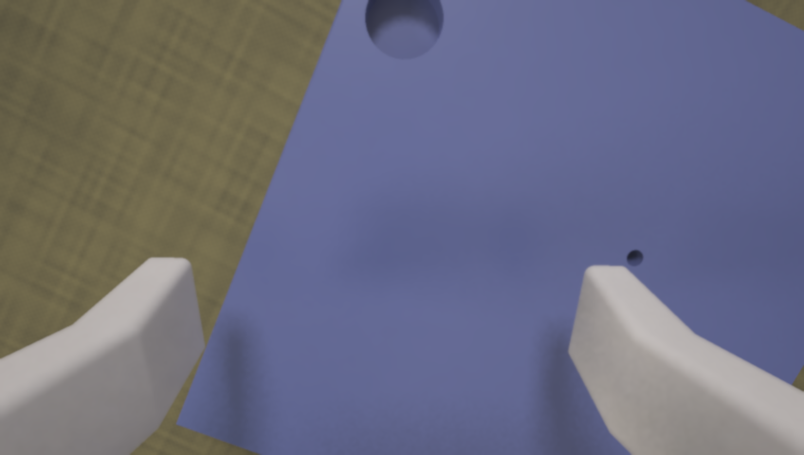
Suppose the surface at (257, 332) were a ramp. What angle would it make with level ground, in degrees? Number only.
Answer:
0
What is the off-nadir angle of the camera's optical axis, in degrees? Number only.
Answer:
11
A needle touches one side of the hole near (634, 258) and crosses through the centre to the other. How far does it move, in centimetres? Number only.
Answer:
0.5
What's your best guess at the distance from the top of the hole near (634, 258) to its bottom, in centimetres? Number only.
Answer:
0.7
